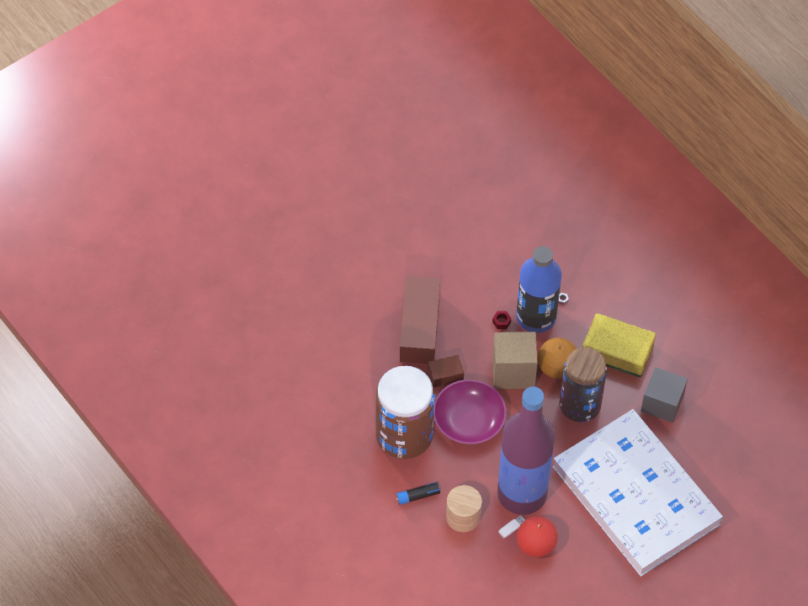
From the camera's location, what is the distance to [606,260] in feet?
12.921

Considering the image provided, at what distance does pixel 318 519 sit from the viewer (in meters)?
3.695

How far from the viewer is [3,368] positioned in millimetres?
4636

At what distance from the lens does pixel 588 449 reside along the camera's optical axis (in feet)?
12.236

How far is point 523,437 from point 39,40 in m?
1.913

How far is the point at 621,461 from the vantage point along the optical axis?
12.201 feet

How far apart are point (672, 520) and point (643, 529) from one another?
4.6 centimetres

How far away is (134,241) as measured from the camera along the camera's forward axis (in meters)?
3.949

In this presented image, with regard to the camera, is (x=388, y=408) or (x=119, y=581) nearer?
(x=388, y=408)

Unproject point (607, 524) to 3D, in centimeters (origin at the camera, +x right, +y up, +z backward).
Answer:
(30.3, -33.1, -366.4)

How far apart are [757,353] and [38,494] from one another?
141.0 centimetres

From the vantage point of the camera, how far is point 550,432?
354.4 cm

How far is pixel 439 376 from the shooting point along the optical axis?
3796mm

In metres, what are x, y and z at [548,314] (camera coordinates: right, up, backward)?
(0.225, -0.018, -3.825)

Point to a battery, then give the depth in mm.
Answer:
(417,493), 3700 mm

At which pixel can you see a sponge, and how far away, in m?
[620,343], 3.815 m

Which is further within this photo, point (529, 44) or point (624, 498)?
point (529, 44)

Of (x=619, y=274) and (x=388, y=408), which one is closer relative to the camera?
(x=388, y=408)

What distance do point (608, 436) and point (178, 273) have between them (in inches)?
29.07
